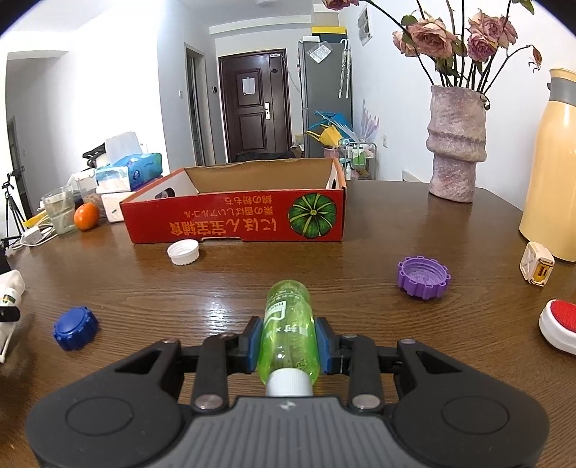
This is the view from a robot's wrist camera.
the blue cap at 76,328 compared to the white cap at 183,252, nearer: blue cap
range to the purple cap at 423,277 (centimeters): 24.0
farther of the vase at 455,151 and the open red cardboard box at 234,220: vase
farther object (pixel 316,299 | pixel 303,205): pixel 303,205
distance camera to pixel 423,80 (centimeters): 94.1
camera distance pixel 229,297 minus pixel 256,381 (centimeters): 8.5
